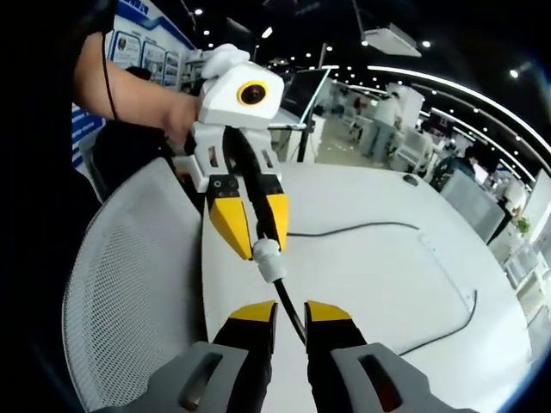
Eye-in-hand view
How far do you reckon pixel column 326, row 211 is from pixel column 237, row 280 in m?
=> Approximately 0.29m
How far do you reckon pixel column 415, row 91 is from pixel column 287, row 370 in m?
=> Approximately 5.93m
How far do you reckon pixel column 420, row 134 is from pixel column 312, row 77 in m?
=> Approximately 2.61m
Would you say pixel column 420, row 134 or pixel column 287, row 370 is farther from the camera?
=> Pixel column 420, row 134
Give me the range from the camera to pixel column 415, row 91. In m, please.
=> Approximately 3.17m
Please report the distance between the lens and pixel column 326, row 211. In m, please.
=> Approximately 0.46m
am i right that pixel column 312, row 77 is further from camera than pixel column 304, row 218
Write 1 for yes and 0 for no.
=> 1
